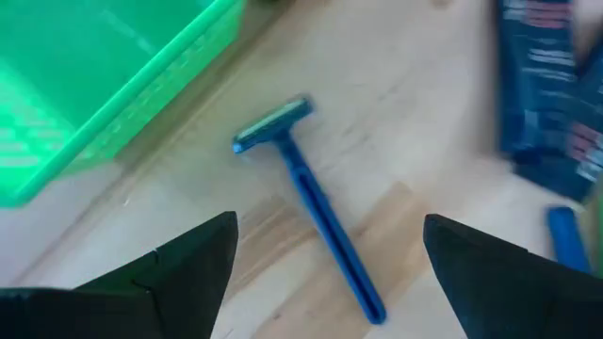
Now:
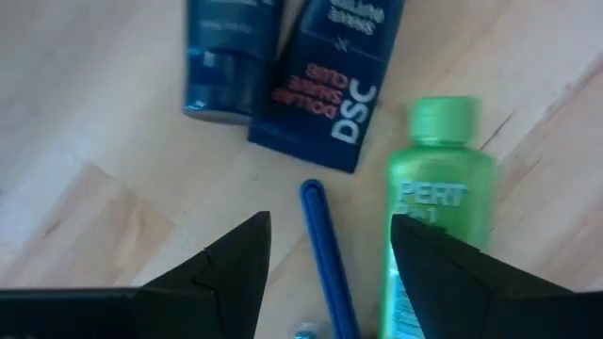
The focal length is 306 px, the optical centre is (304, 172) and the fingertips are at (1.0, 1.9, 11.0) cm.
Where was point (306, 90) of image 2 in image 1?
[568, 140]
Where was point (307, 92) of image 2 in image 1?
[571, 142]
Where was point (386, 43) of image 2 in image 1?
out of view
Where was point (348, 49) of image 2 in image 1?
out of view
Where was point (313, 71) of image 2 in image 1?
[575, 127]
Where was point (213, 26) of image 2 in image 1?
[559, 95]
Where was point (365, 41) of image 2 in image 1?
out of view
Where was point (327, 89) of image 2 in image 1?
[583, 141]
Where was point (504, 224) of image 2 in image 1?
out of view
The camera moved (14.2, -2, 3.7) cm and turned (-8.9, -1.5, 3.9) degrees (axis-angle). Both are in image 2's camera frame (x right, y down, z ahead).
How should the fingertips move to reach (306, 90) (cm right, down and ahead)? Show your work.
In image 1: (568, 140)
Lens distortion: small
With the camera's turn undone = (568, 140) rotated by (8.9, 1.5, -3.9) degrees = (587, 70)
Parallax in x = 587 - 306 = 281 px
Pixels from centre = 587 - 304 = 283 px
Depth = (focal length * move right - pixels from centre * move ahead) / parallax = (306 * 14.2 - 283 * 3.7) / 281 = (4345.2 - 1047.1) / 281 = 3298.1 / 281 = 11.7 cm
Right of the camera = (x - centre x) * depth / focal length = (306 - 304) * 11.7 / 306 = 0.1 cm
Down from the camera = (y - centre y) * depth / focal length = (90 - 172) * 11.7 / 306 = -3.1 cm
From the fingertips = (right, down, depth) - fingertips = (0.1, -3.1, 11.7) - (1.0, 1.9, 11.0) = (-0.9, -5.0, 0.7) cm
If I closed now, would that point be between the fingertips? no
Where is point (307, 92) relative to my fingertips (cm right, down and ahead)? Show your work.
In image 1: (571, 142)
Lens distortion: small
With the camera's turn undone = (571, 142) rotated by (8.9, 1.5, -3.9) degrees = (590, 72)
Parallax in x = 590 - 307 = 283 px
Pixels from centre = 590 - 304 = 286 px
Depth = (focal length * move right - pixels from centre * move ahead) / parallax = (306 * 14.2 - 286 * 3.7) / 283 = (4345.2 - 1058.2) / 283 = 3287 / 283 = 11.6 cm
Right of the camera = (x - centre x) * depth / focal length = (307 - 304) * 11.6 / 306 = 0.1 cm
Down from the camera = (y - centre y) * depth / focal length = (92 - 172) * 11.6 / 306 = -3.0 cm
From the fingertips = (right, down, depth) - fingertips = (0.1, -3.0, 11.6) - (1.0, 1.9, 11.0) = (-0.9, -4.9, 0.6) cm
If I closed now, would that point be between the fingertips? no
